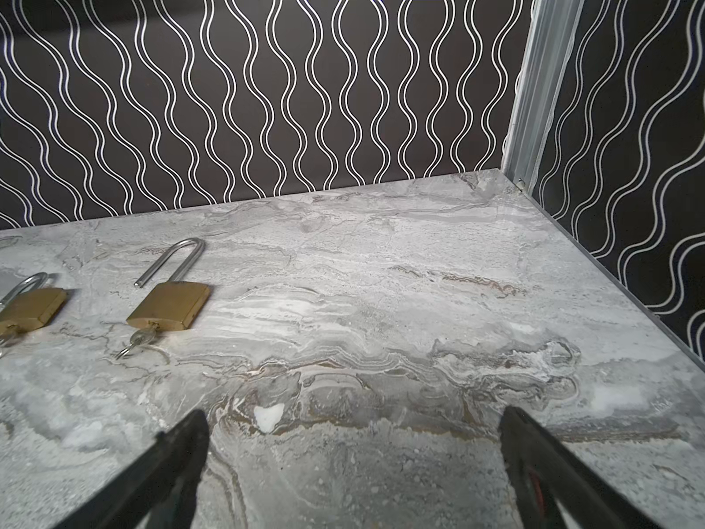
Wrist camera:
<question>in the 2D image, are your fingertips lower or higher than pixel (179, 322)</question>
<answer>lower</answer>
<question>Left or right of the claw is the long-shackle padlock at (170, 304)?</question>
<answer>left</answer>
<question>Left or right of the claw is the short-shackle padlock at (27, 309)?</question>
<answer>left</answer>
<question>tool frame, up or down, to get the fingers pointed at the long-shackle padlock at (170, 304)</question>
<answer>down</answer>
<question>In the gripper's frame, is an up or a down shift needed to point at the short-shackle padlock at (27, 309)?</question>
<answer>down</answer>
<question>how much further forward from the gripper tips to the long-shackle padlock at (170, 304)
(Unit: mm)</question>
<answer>167</answer>
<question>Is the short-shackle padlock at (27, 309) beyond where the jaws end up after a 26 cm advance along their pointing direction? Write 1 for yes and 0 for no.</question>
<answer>0</answer>
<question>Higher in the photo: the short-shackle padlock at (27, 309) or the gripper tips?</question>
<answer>the short-shackle padlock at (27, 309)</answer>
